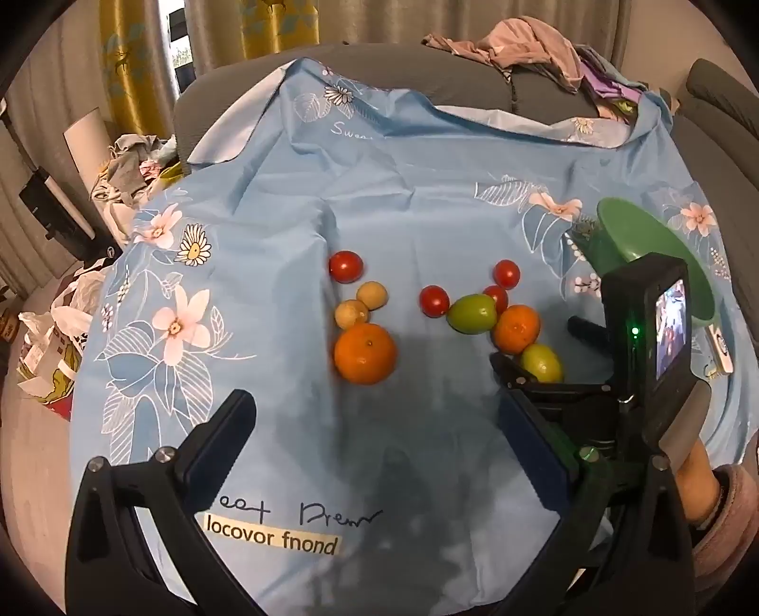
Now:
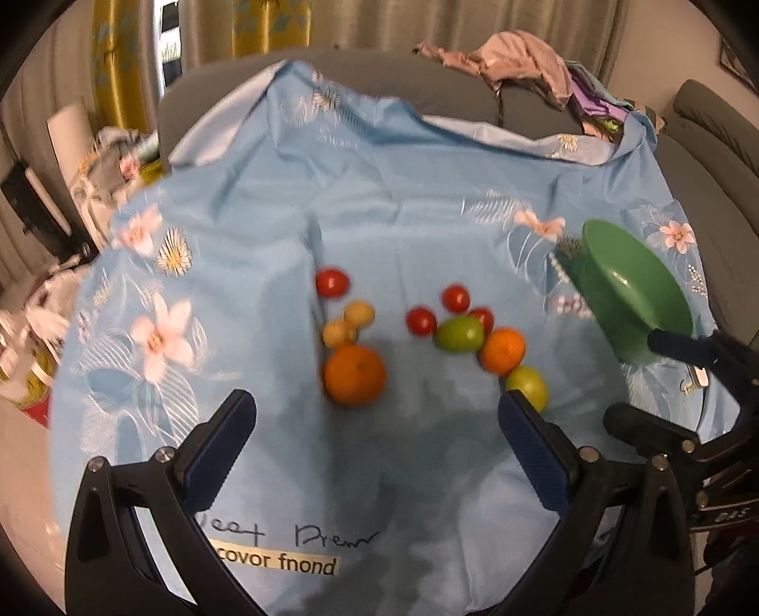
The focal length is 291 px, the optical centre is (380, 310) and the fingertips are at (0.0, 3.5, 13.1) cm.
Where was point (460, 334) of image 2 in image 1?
[473, 312]
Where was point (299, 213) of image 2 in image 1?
[312, 202]
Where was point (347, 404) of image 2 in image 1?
[356, 380]
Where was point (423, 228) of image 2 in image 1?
[437, 212]
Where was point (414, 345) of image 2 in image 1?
[426, 323]
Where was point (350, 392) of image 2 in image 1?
[359, 368]
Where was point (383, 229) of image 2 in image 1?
[397, 214]
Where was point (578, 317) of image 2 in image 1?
[595, 297]
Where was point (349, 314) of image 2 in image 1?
[361, 295]
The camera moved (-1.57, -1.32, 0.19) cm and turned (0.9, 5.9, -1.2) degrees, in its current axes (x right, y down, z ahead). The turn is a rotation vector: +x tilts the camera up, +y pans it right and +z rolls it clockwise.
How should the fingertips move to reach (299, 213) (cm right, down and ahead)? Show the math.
Match in image 1: (312, 202)
Lens distortion: too large to triangulate
Estimated depth ≈ 29.5 cm
Right of the camera ≈ -8.8 cm
Down from the camera ≈ -10.5 cm
Offset = (right, down, depth) - fingertips = (-8.8, -10.5, 29.5) - (0.0, 3.5, 13.1) = (-8.8, -14.0, 16.4) cm
Is that point where the fingertips would close? no
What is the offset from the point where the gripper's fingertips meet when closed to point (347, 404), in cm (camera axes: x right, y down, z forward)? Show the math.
Match in image 1: (356, 380)
Lens distortion: small
Corrected for the turn = (356, 380) rotated by (-0.9, -5.9, 1.2) degrees = (324, 385)
Disparity in x = 324 - 347 = -23 px
Pixels from centre = 324 - 380 = -56 px
Depth = (focal length * move right - pixels from centre * move ahead) / disparity = (291 * (-1.57) - (-56) * 0.19) / (-23) = (-456.87 - (-10.64)) / (-23) = -446.23 / (-23) = 19.4 cm
Right of the camera ≈ -2.3 cm
Down from the camera ≈ 6.6 cm
Offset = (right, down, depth) - fingertips = (-2.3, 6.6, 19.4) - (0.0, 3.5, 13.1) = (-2.3, 3.1, 6.3) cm
Is that point where the fingertips would close? no
